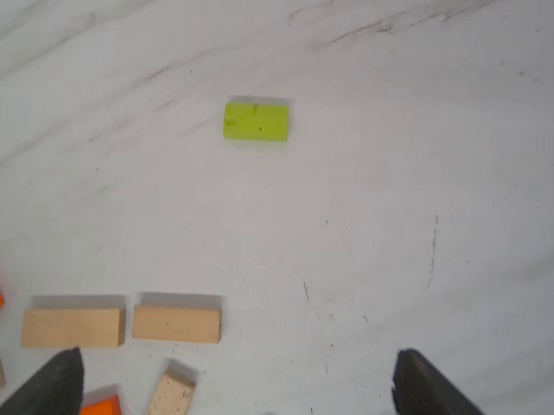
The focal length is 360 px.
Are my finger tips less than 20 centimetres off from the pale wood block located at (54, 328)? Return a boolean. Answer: False
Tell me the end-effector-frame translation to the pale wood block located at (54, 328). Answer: Left 16.8 centimetres, down 18.1 centimetres, forward 16.5 centimetres
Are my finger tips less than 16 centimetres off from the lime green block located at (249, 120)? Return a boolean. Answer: False
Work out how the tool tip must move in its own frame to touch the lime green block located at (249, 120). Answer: Right 0.8 centimetres, down 3.2 centimetres, forward 26.6 centimetres
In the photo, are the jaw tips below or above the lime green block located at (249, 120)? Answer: Below
